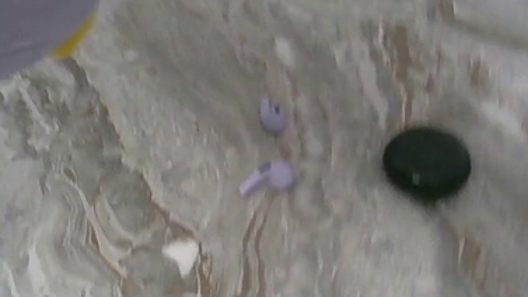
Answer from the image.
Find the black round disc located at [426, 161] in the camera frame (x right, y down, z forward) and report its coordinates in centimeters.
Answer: (9.4, 0.4, 30.6)
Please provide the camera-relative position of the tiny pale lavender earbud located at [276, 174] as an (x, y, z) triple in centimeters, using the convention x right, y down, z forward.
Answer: (1.1, 1.1, 31.6)
